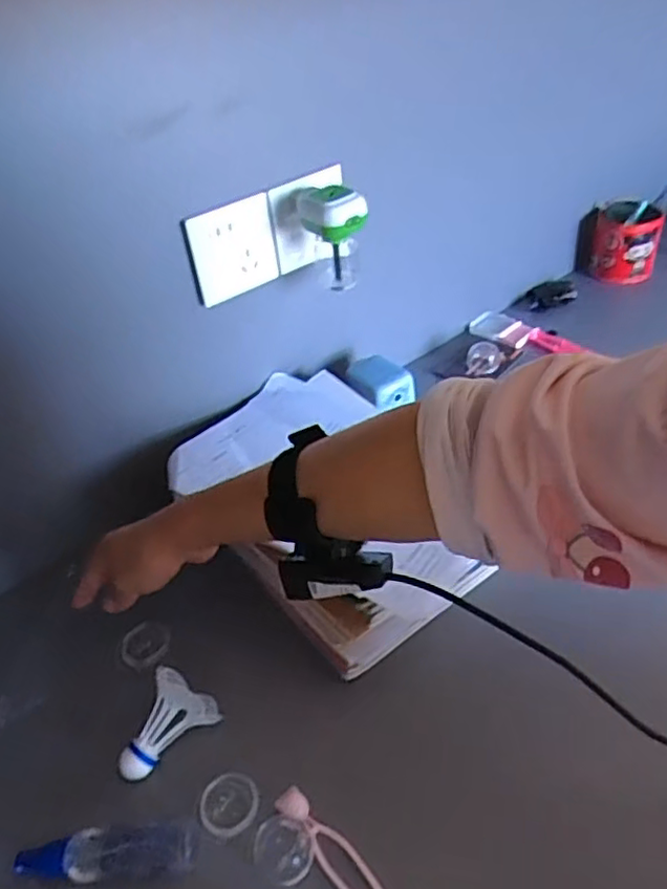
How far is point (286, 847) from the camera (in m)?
0.44
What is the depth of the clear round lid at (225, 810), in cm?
46.3
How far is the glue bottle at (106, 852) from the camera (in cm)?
46.1
